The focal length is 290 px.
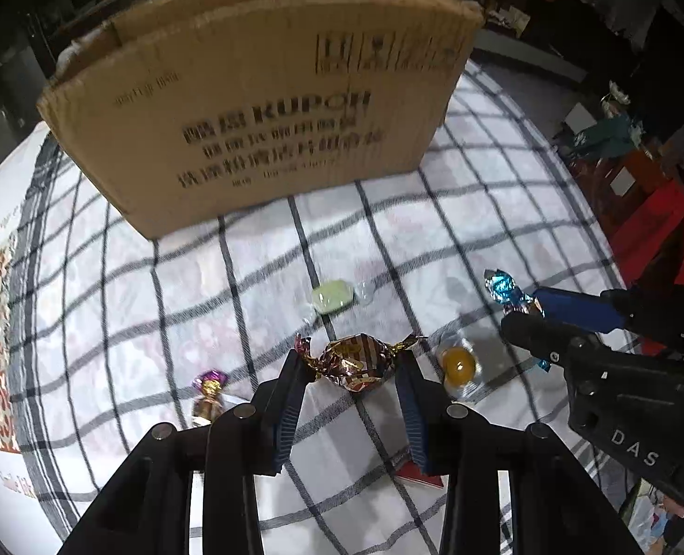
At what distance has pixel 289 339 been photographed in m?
0.181

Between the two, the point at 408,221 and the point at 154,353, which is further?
the point at 408,221

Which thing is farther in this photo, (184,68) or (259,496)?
(259,496)

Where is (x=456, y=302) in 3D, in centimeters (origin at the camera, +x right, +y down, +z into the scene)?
(8.4, 1.8, 19.9)

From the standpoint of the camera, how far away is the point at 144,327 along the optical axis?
173 mm

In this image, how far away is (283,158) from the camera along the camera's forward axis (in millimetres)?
168

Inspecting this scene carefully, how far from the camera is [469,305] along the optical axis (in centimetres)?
19.9

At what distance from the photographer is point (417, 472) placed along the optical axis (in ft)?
0.480

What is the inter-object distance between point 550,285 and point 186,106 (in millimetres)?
299

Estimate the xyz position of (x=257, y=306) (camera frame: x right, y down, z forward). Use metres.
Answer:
(-0.057, 0.019, 0.187)

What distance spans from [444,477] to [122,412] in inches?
9.48

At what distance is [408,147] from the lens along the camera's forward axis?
0.196 metres

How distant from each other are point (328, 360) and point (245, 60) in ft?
0.443

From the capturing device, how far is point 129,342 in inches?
6.61

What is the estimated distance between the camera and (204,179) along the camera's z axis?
0.517 ft

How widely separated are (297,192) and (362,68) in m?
0.110

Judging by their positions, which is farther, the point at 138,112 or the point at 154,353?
the point at 154,353

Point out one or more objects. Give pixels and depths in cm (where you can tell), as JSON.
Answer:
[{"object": "cardboard box", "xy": [261, 109], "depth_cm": 12.5}, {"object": "red packet", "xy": [422, 478]}, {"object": "checked cloth", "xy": [471, 230], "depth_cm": 22.1}]
